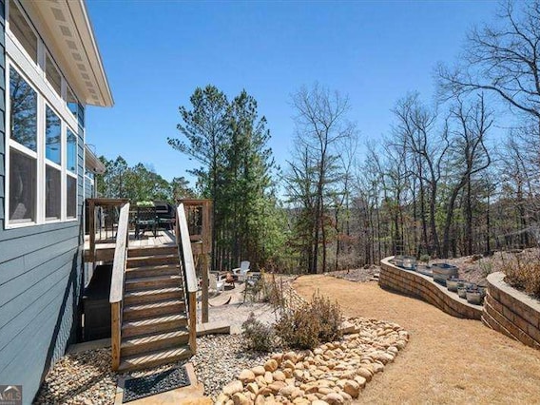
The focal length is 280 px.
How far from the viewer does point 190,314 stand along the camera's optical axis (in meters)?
3.86

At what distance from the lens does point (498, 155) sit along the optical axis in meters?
14.9

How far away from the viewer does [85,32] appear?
3386 millimetres

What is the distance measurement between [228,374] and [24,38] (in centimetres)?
423

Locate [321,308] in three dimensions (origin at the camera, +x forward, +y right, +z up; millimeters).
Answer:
(4694, 875, -1800)

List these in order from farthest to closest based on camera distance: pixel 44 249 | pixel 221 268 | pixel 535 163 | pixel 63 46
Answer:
pixel 221 268
pixel 535 163
pixel 63 46
pixel 44 249

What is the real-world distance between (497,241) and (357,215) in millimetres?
9835

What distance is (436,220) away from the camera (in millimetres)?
21366

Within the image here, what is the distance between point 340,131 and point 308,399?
15.7 m

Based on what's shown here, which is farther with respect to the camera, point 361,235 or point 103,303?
point 361,235

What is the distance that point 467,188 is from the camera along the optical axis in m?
18.7

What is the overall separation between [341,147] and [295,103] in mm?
3968

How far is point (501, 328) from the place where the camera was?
4571 millimetres

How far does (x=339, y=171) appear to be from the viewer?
17.4 m

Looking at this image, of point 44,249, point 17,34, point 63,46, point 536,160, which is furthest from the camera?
point 536,160

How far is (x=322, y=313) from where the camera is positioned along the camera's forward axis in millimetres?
4596

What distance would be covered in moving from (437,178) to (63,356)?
1980 cm

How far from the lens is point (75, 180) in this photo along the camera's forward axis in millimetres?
4619

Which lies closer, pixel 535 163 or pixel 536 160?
pixel 536 160

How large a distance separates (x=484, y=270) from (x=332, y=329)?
208 inches

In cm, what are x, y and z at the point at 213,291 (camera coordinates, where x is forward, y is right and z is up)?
(934, -193, -302)

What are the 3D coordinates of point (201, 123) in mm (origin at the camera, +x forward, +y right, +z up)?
(16547, -4164, 4778)

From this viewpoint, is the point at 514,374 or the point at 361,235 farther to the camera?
the point at 361,235
